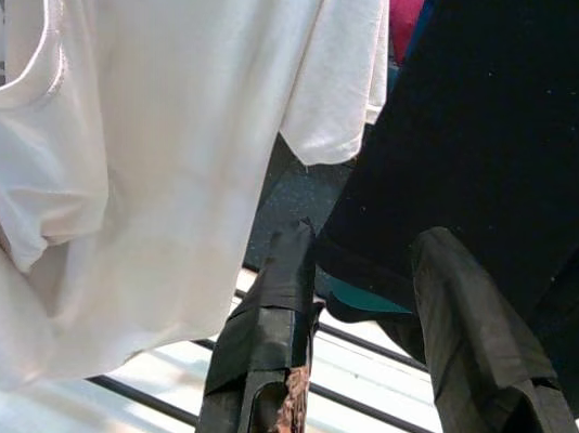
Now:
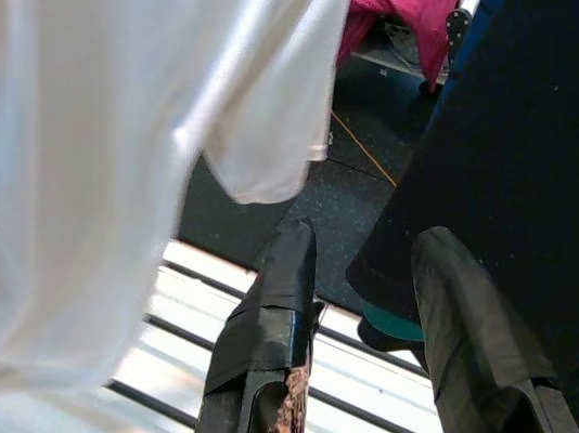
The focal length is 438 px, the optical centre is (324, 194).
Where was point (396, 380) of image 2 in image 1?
[371, 365]
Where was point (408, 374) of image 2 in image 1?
[382, 358]
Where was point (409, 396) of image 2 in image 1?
[385, 381]
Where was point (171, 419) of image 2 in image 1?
[156, 410]
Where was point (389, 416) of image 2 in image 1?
[366, 399]
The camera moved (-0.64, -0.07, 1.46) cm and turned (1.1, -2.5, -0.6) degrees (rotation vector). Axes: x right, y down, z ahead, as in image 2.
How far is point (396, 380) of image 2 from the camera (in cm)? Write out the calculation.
In image 1: (371, 365)
Lens distortion: small
Corrected for the turn = (371, 365) rotated by (-1.1, 2.5, 0.6) degrees = (389, 376)
Disparity in x = 389 - 396 = -7 px, too small to triangulate
Depth ≈ 73.9 cm
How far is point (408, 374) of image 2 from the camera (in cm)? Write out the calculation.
In image 1: (382, 358)
Lens distortion: small
Corrected for the turn = (382, 358) rotated by (-1.1, 2.5, 0.6) degrees = (400, 370)
Disparity in x = 400 - 408 = -8 px, too small to triangulate
Depth ≈ 75.5 cm
